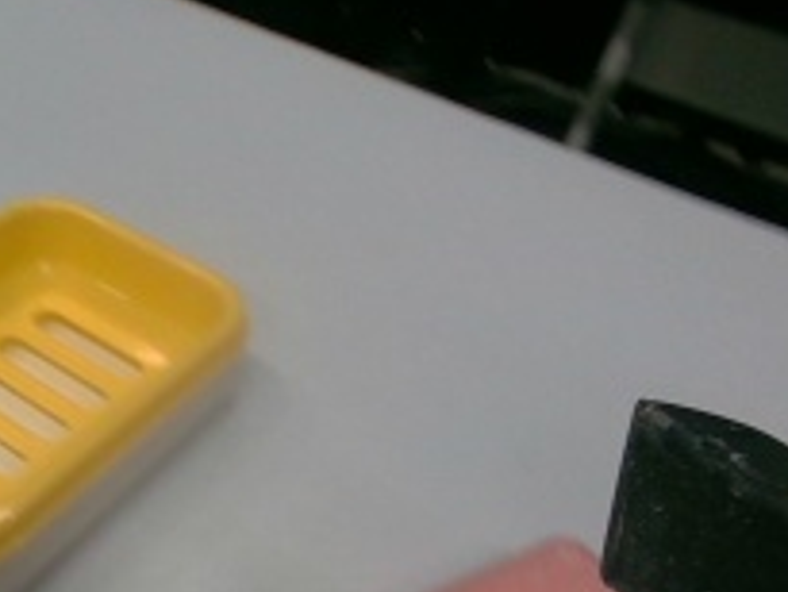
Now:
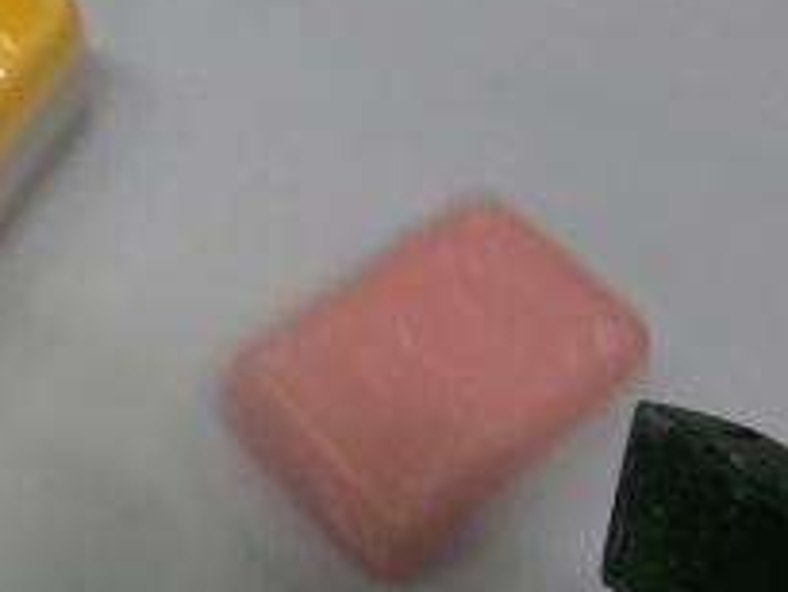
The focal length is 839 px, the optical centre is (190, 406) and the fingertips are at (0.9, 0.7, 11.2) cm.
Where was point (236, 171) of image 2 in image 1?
[351, 474]
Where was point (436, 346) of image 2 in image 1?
out of view
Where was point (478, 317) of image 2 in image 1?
out of view
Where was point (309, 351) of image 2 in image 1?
out of view
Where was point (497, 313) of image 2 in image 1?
out of view
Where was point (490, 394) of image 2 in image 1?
out of view
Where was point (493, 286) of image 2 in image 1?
out of view
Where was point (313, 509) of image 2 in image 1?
out of view
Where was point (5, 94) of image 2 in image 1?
[174, 372]
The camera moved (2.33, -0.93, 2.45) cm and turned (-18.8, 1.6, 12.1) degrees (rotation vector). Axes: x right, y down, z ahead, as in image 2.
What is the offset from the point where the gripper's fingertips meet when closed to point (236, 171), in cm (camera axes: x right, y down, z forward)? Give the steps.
In image 1: (351, 474)
Lens distortion: small
With the camera's turn undone = (351, 474) rotated by (18.8, -1.6, -12.1) degrees = (313, 162)
Parallax in x = 313 - 236 = 77 px
Pixels from centre = 313 - 190 = 123 px
Depth = (focal length * move right - pixels from centre * move ahead) / parallax = (839 * 2.33 - 123 * 2.45) / 77 = (1954.87 - 301.35) / 77 = 1653.52 / 77 = 21.5 cm
Right of the camera = (x - centre x) * depth / focal length = (236 - 190) * 21.5 / 839 = 1.2 cm
Down from the camera = (y - centre y) * depth / focal length = (171 - 406) * 21.5 / 839 = -6.0 cm
Offset = (right, down, depth) - fingertips = (1.2, -6.0, 21.5) - (0.9, 0.7, 11.2) = (0.3, -6.7, 10.3) cm
Would closing now pinch that exact spot? no
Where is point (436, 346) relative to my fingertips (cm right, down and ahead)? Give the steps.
In image 1: out of view, so can't triangulate
Estimated depth ≈ 16.4 cm
Right of the camera = (x - centre x) * depth / focal length = (436 - 190) * 16.4 / 839 = 4.8 cm
Down from the camera = (y - centre y) * depth / focal length = (346 - 406) * 16.4 / 839 = -1.2 cm
Offset = (right, down, depth) - fingertips = (4.8, -1.2, 16.4) - (0.9, 0.7, 11.2) = (3.9, -1.9, 5.2) cm
Would closing now pinch that exact spot? no
